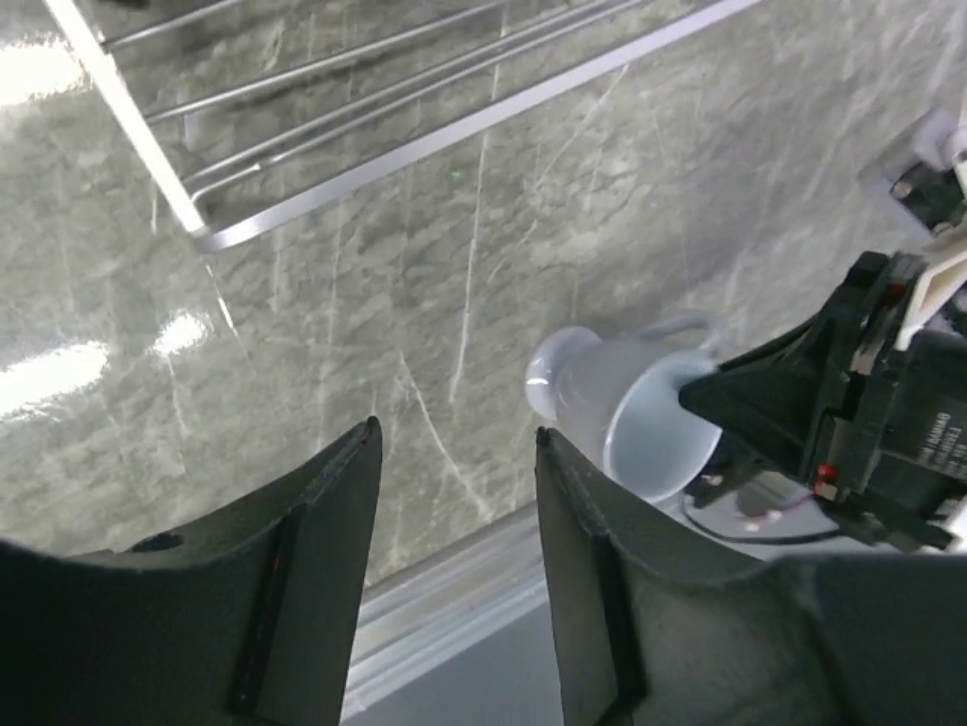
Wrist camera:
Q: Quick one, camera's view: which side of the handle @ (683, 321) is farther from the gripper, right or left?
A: right
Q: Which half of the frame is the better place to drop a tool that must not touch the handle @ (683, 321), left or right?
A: left
